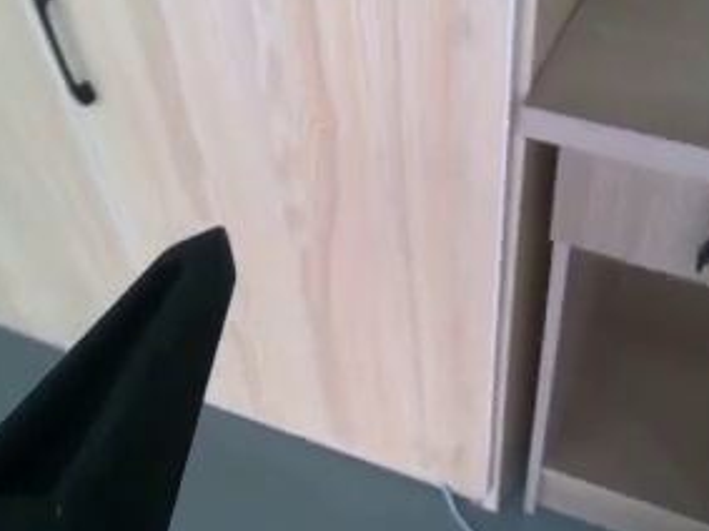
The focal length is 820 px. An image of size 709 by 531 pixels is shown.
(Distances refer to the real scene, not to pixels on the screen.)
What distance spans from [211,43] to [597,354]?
0.685 m

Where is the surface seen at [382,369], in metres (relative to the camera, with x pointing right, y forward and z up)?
(0.034, 0.925, -0.120)

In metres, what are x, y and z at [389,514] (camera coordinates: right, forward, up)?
(0.051, 1.117, -0.344)

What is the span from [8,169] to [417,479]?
634 mm

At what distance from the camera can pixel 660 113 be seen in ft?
1.907

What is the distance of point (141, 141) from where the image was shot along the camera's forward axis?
821mm

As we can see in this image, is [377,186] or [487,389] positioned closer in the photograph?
[377,186]

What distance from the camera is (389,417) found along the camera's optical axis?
99.8 cm

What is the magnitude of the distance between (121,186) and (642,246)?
1.760ft

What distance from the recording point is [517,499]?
43.49 inches

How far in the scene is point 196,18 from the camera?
677 mm

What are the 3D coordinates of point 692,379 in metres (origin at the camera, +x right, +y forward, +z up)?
(0.461, 1.061, -0.157)

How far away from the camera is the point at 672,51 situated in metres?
0.630

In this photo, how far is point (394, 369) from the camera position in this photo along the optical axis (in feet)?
3.000

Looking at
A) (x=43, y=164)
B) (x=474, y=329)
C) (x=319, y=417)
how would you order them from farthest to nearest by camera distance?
(x=319, y=417) > (x=43, y=164) > (x=474, y=329)

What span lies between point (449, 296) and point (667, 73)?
0.291 m

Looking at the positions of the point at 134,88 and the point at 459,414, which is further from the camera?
the point at 459,414

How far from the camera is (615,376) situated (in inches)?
42.51

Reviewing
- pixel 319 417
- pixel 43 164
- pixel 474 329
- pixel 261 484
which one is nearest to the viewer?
pixel 474 329

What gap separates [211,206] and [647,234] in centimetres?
43.0

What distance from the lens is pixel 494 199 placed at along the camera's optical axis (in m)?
0.674

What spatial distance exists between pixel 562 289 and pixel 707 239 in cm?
16.7
